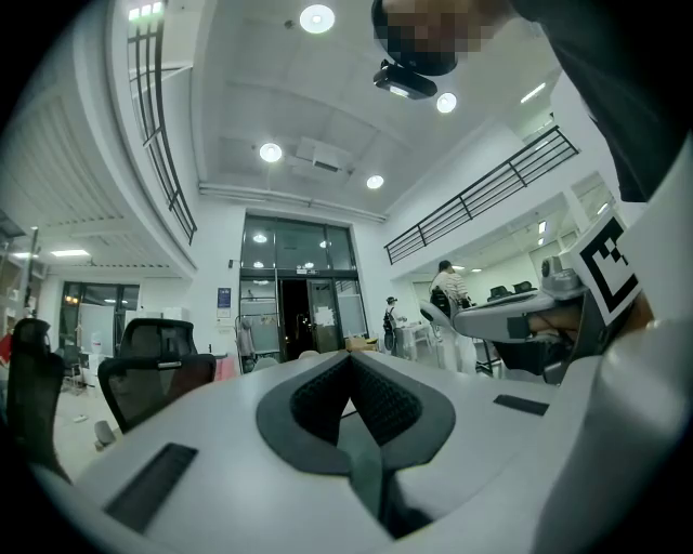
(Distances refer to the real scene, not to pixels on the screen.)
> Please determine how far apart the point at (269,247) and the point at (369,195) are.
4.34 m.
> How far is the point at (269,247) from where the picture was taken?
4.44 m.
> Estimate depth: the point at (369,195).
6.18 m.
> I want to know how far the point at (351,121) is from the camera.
3.51 m.
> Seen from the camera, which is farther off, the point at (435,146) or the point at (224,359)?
The point at (435,146).
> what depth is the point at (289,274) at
4.41 m.
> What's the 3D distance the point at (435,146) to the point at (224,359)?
7.18 m.
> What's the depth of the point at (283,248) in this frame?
4.66 m.
